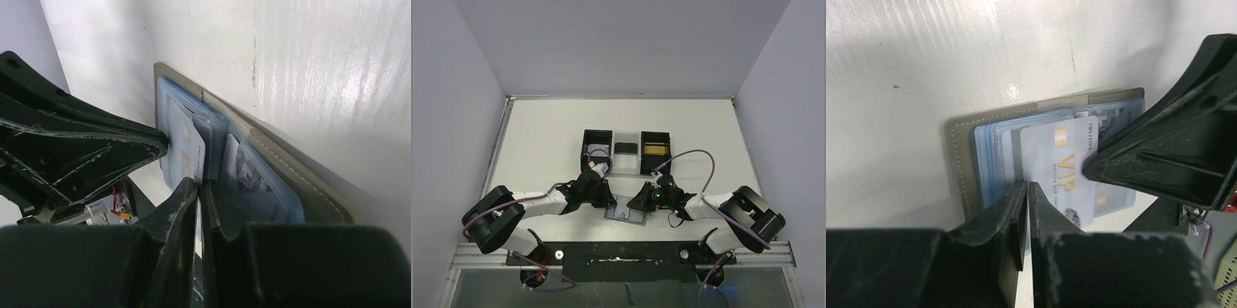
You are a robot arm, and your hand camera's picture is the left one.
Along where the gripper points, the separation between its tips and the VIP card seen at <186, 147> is 2.3 centimeters.
